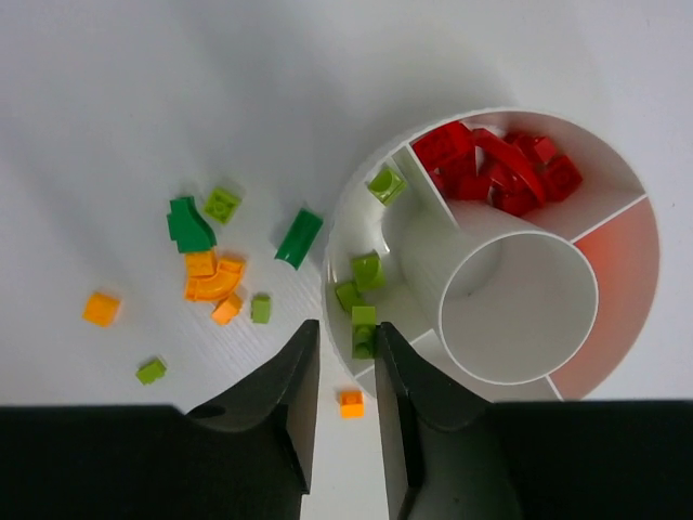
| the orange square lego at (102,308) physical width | 1.8 centimeters |
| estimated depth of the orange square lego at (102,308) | 26.5 centimeters |
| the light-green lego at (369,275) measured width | 1.6 centimeters |
